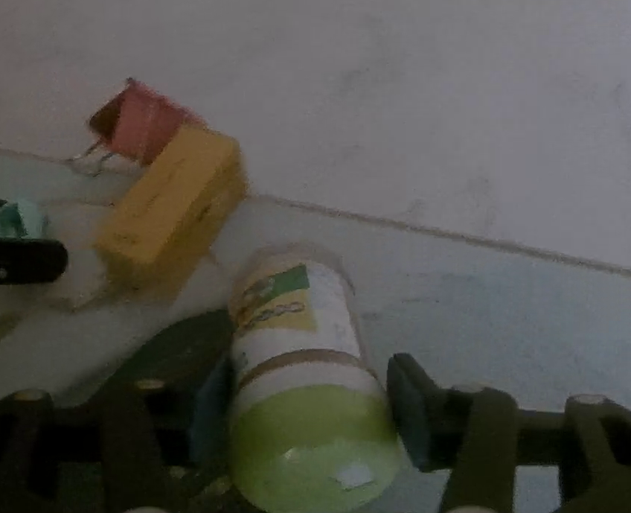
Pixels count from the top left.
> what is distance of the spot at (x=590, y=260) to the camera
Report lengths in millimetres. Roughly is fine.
222 millimeters
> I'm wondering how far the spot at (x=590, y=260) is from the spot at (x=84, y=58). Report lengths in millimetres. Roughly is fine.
326 millimeters
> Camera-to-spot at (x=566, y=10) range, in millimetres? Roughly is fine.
328 millimeters
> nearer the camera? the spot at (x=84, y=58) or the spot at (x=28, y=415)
the spot at (x=28, y=415)
